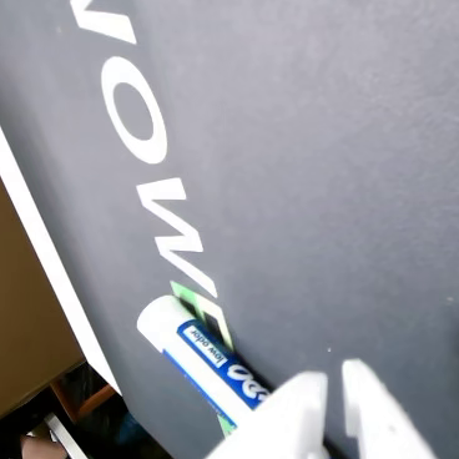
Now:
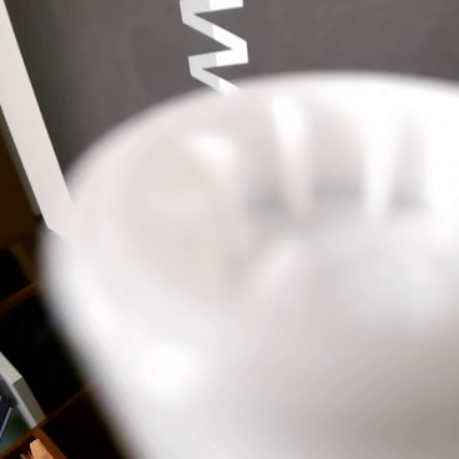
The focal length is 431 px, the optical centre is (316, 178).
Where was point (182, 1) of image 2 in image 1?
[138, 187]
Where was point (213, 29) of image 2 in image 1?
[167, 214]
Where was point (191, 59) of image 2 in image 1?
[156, 239]
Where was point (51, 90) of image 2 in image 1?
[65, 248]
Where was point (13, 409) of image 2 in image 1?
out of view
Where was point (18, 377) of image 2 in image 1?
out of view
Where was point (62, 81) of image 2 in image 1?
[70, 242]
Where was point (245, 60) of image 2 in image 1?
[198, 246]
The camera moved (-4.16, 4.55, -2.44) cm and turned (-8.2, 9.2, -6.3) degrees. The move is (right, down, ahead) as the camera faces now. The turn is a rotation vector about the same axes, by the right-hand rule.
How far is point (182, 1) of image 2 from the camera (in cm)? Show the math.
Same point in image 1: (138, 187)
Lens distortion: small
Corrected for the turn = (138, 187) rotated by (8.2, -9.2, 6.3) degrees = (52, 97)
Parallax in x = 52 - 182 = -130 px
Pixels from centre = 52 - 316 = -264 px
Depth = (focal length · move right - pixels from centre · move ahead) / parallax = (431 · (-4.16) - (-264) · (-2.44)) / (-130) = (-1792.96 - 644.16) / (-130) = -2437.12 / (-130) = 18.7 cm
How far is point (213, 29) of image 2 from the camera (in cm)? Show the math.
Same point in image 1: (167, 214)
Lens distortion: small
Corrected for the turn = (167, 214) rotated by (8.2, -9.2, 6.3) degrees = (84, 131)
Parallax in x = 84 - 213 = -129 px
Pixels from centre = 84 - 316 = -232 px
Depth = (focal length · move right - pixels from centre · move ahead) / parallax = (431 · (-4.16) - (-232) · (-2.44)) / (-129) = (-1792.96 - 566.08) / (-129) = -2359.04 / (-129) = 18.3 cm
